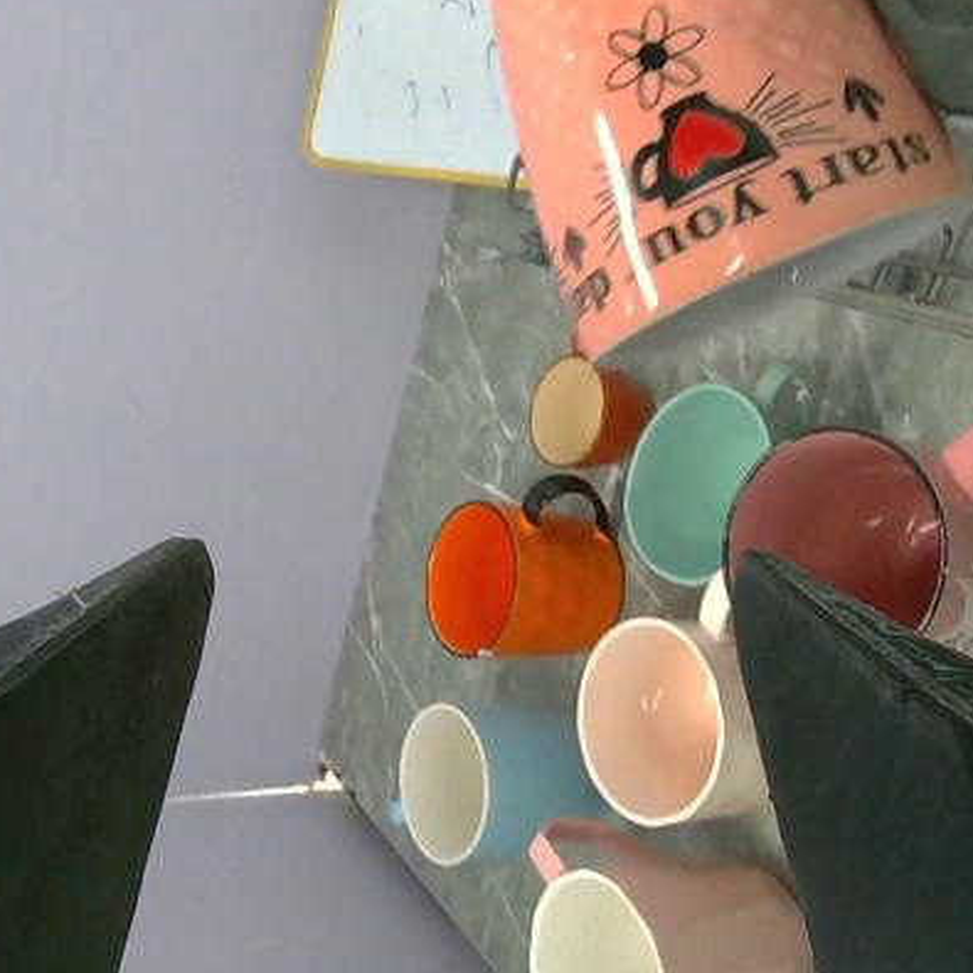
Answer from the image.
If x increases rightward in the image, is the image x of the light blue cup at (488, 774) minus the image x of the glossy pink handled mug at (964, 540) negative or positive?
Answer: Negative
Say the glossy pink handled mug is blown leftward. Does it drift toward the middle or the edge of the image?
Answer: The middle
A horizontal line sweeps up the photo from the bottom edge. Which of the light blue cup or the glossy pink handled mug does it touch first?
Answer: The light blue cup
Once the picture is rotated 180 degrees, which would have the smaller top-origin y pixel value, the glossy pink handled mug or the light blue cup?
Answer: The light blue cup
Someone ordered these by distance from the lens, farthest first: the light blue cup, then the glossy pink handled mug. Is that wrong or correct?
Answer: Correct
